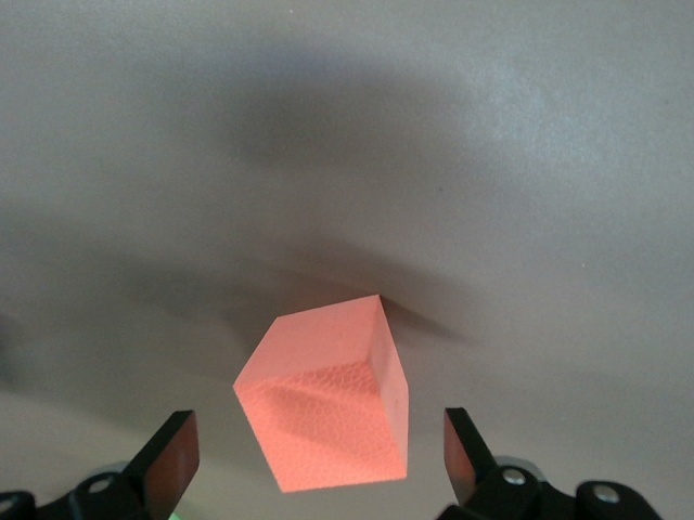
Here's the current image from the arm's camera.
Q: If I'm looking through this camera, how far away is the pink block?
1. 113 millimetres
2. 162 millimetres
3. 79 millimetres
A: 2.
